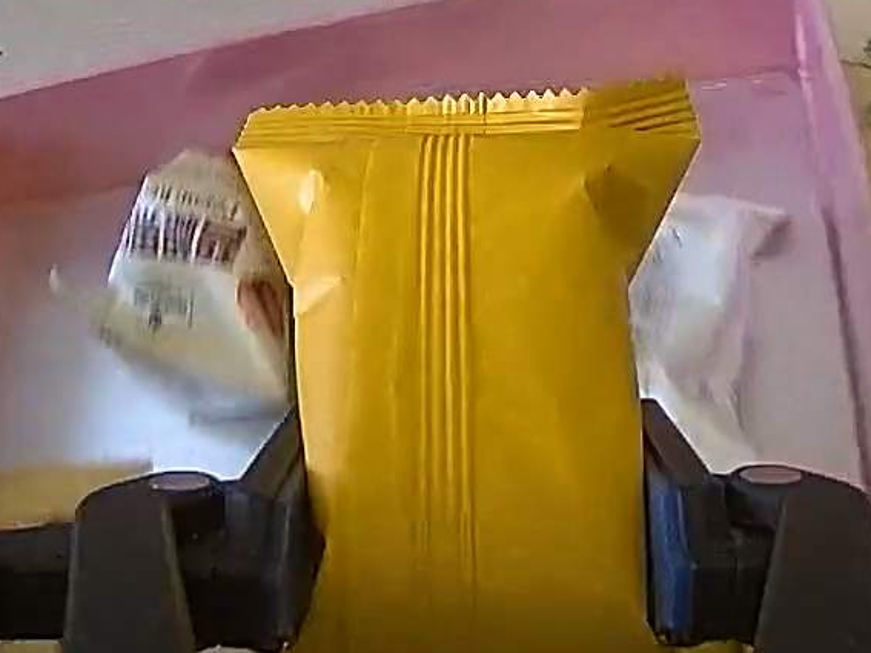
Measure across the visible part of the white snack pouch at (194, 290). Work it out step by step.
True span: about 5.2 cm
Opposite edges: (194, 152), (194, 395)
Span in the image = 395 - 152 = 243 px
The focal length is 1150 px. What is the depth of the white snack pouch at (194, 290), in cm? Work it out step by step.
Depth = focal length * true span / span in the image = 1150 * 5.2 / 243 = 24.6 cm
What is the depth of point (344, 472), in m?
0.11
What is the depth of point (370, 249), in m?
0.12
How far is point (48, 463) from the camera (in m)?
0.27
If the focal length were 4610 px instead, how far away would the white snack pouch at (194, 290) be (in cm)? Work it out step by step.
Depth = focal length * true span / span in the image = 4610 * 5.2 / 243 = 98.7 cm
